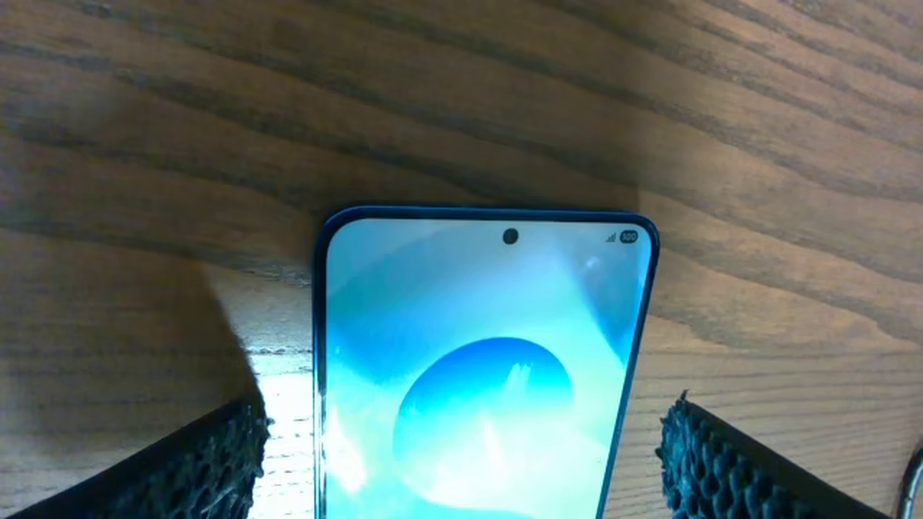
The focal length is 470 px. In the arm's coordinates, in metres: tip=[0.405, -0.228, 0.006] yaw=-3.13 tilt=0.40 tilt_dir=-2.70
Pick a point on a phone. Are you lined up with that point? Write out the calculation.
Phone: at (482, 302)
Going straight down, the gripper lands at: (449, 407)
Error right in the image ≈ 0.006 m
Error up in the image ≈ 0.024 m
Image right, in the arm's axes = (cos(yaw), sin(yaw)) = (cos(-3.13), sin(-3.13)) = (-1.000, -0.012)
Image up, in the arm's axes = (-sin(yaw), cos(yaw)) = (0.012, -1.000)
Move = error right · image right + error up · image up = 0.006 · (-1.000, -0.012) + 0.024 · (0.012, -1.000) = (-0.006, -0.024) m
New position = tip + move = (0.405, -0.228) + (-0.006, -0.024) = (0.399, -0.252) m
Length of the move = √((-0.006)² + (-0.024)²) = 0.025 m
Lined up (within 0.02 m)? 0.025 ≥ 0.02, so no
